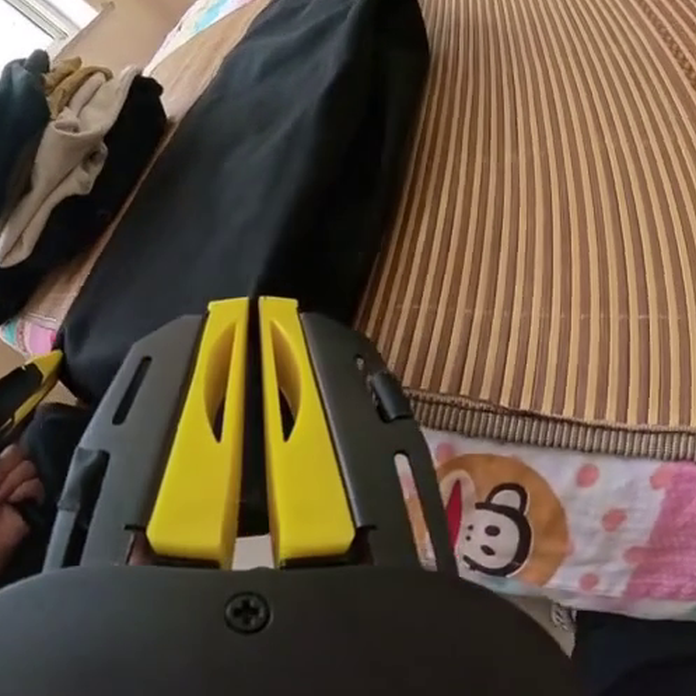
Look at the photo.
Question: Give me the range from the camera to pixel x=444, y=469. Measure in mm. No need to be exact.
Answer: 171

Question: Determine the distance from pixel x=70, y=303 to pixel x=444, y=469. Measure in mm. No need to be exact.
Answer: 480

Question: Is the distance from the camera to pixel x=577, y=374 greater than the distance to pixel x=70, y=303?
Answer: No

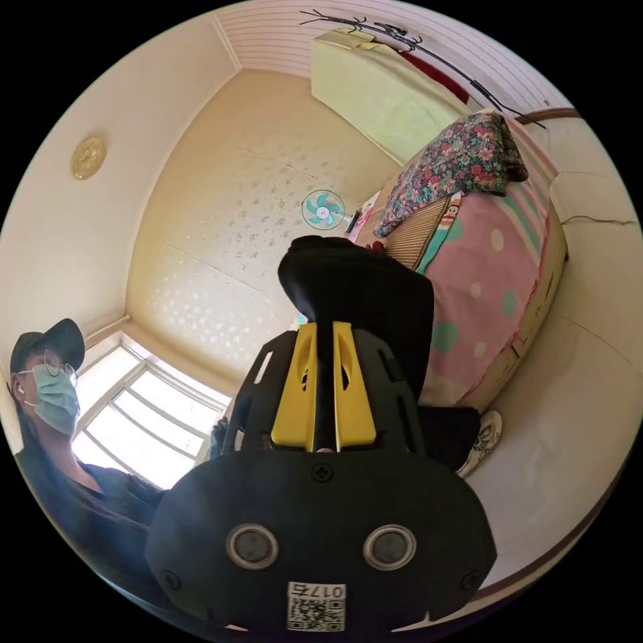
Question: Give me the range from the camera to pixel x=199, y=451. Measure in mm. No need to be exact.
Answer: 1557

Question: Determine the distance from pixel x=233, y=343 to pixel x=190, y=396. Measure in mm. No need to be exact.
Answer: 1007

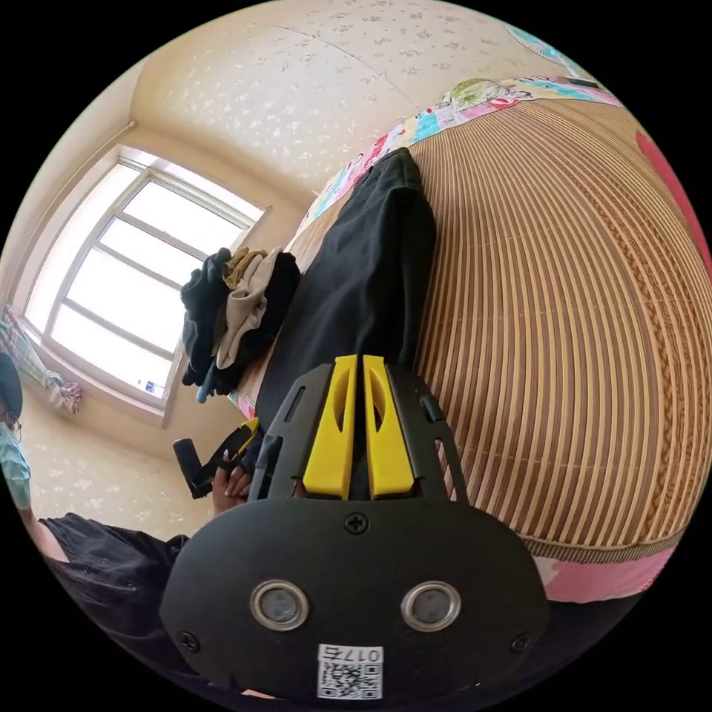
Question: Give me the range from the camera to pixel x=231, y=386. Measure in mm. No need to be exact.
Answer: 669

Question: Determine the distance from pixel x=291, y=203 to pixel x=436, y=212. Measure in mm. No need to be exact.
Answer: 1979

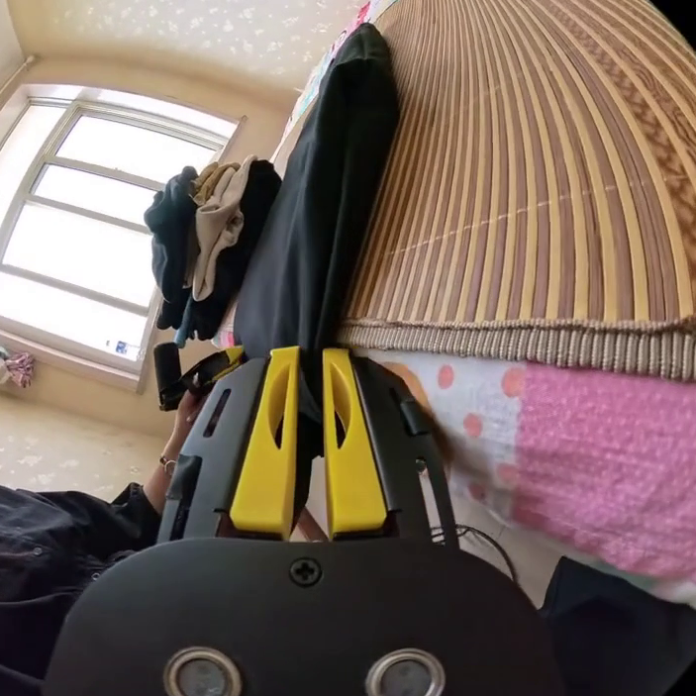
Question: Give me the range from the camera to pixel x=389, y=343. Measure in mm. No need to be exact.
Answer: 144

Question: Determine the distance from pixel x=79, y=409 to pixel x=201, y=150. Measure in mm. No need to be exact.
Answer: 1988

